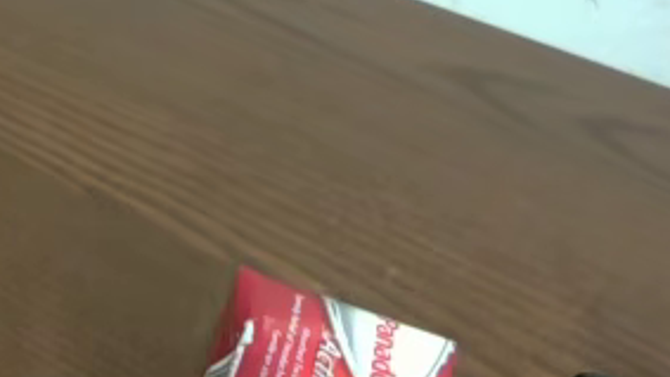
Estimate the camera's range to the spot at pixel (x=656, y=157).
52cm
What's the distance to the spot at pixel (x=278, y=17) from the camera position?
53cm
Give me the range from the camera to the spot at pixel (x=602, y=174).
49cm
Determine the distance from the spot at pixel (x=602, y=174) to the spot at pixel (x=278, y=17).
22cm
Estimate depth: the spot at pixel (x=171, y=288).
32cm
